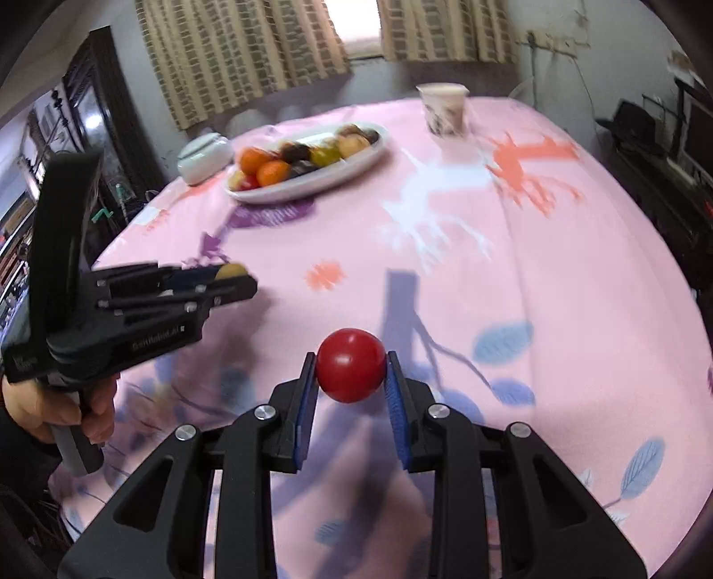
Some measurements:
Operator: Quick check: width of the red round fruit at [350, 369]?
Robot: 0.029 m
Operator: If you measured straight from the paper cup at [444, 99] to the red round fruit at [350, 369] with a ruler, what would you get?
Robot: 0.368 m
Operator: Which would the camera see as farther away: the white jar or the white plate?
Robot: the white jar
